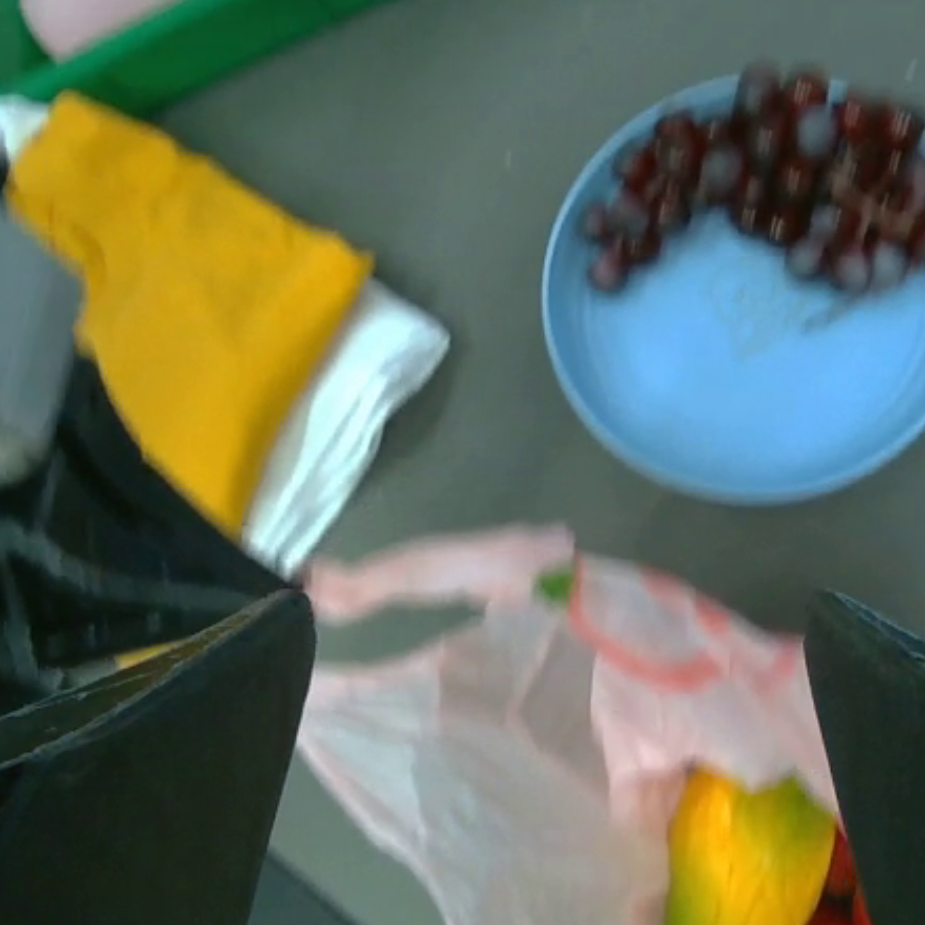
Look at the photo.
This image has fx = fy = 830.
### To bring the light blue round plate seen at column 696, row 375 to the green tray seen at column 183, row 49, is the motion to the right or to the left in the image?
left

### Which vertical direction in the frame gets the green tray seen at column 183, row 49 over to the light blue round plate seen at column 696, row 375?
down

